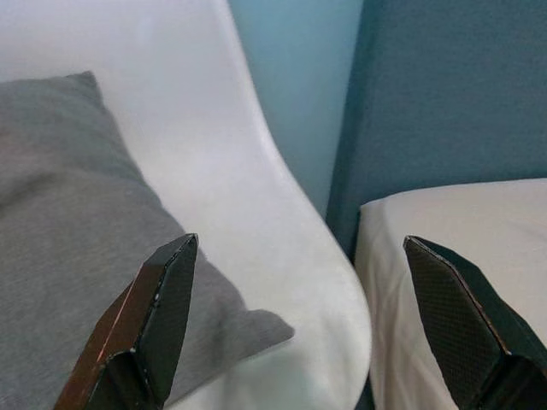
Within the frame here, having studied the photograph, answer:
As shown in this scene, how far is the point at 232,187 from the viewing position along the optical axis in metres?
0.421

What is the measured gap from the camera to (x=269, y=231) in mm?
365

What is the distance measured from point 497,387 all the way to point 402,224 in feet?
1.264

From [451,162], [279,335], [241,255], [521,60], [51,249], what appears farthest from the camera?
[451,162]

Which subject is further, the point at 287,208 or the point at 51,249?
the point at 287,208

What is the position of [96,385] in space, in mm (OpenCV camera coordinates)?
(-32, 33, 61)

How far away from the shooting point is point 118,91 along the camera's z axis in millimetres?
420

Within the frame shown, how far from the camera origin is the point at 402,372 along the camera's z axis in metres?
0.329

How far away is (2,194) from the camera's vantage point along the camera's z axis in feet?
0.656

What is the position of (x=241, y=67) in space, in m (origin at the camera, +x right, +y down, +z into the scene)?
(-0.039, -0.164, 0.425)

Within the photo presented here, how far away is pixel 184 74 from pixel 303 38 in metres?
0.170

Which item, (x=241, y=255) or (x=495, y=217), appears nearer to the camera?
(x=241, y=255)

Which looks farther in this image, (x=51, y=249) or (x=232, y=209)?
(x=232, y=209)

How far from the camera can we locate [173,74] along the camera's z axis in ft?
1.380

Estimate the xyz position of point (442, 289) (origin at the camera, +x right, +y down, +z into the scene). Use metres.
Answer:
(0.044, 0.023, 0.089)

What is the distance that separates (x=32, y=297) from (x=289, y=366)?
0.163 meters

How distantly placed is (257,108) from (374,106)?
0.150 m

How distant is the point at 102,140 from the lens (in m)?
0.324

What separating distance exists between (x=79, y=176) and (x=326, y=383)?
0.746ft

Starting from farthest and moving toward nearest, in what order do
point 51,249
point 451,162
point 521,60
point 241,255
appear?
point 451,162 > point 521,60 > point 241,255 > point 51,249

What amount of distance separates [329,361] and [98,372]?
8.36 inches

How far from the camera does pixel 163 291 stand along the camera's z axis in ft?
0.268

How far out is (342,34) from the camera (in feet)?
1.531
